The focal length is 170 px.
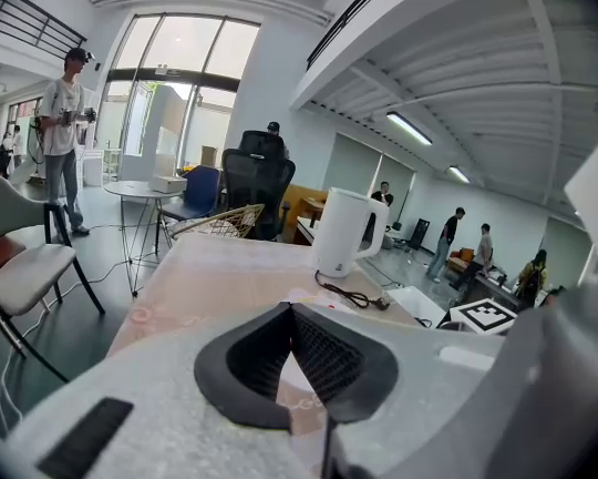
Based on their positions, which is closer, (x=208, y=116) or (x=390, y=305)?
(x=390, y=305)

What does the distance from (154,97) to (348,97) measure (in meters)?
3.32

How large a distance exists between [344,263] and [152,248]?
6.382 feet

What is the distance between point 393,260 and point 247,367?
4512mm

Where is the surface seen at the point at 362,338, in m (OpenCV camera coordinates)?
(0.028, 0.044, 0.066)

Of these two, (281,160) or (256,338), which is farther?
(281,160)

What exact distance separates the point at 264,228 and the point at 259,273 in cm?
92.2

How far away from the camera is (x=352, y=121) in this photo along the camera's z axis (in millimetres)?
3496

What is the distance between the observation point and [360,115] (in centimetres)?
312.0

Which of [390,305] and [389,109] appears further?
[389,109]

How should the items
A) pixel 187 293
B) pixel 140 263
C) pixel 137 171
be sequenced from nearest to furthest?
pixel 187 293 → pixel 140 263 → pixel 137 171

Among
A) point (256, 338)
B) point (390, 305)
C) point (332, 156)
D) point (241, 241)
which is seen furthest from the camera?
point (332, 156)

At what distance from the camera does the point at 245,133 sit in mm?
965

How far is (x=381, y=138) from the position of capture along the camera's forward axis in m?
3.94

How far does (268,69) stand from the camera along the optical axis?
2.37m

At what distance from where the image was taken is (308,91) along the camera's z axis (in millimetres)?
2171

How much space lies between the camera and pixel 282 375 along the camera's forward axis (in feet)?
0.71

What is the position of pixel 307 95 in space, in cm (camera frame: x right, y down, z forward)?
(17.5, -251.9, 233.1)

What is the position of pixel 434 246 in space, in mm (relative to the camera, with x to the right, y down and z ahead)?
(4629, 338, 4887)

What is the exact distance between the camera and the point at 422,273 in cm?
354.7

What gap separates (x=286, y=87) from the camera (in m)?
2.67

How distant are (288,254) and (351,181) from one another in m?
4.32

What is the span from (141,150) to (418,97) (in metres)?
4.32
